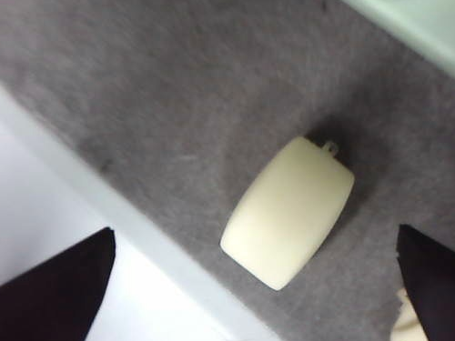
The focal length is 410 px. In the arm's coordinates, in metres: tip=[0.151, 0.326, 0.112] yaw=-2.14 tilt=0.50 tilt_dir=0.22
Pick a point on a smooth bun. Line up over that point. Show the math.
Smooth bun: pixel (288, 211)
Where the gripper would land: (292, 215)
Error right in the image ≈ -0.002 m
Error up in the image ≈ 0.001 m
Image right, in the arm's axes = (cos(yaw), sin(yaw)) = (cos(-2.14), sin(-2.14)) = (-0.539, -0.842)
Image up, in the arm's axes = (-sin(yaw), cos(yaw)) = (0.842, -0.539)
Move = error right × image right + error up × image up = -0.002 × (-0.539, -0.842) + 0.001 × (0.842, -0.539) = (0.002, 0.001) m
Goal = tip + move = (0.151, 0.326) + (0.002, 0.001) = (0.153, 0.327) m
Length of the move = √(0.002² + 0.001²) = 0.002 m
Lined up to begin with (within 0.02 m)? 0.002 < 0.02, so yes
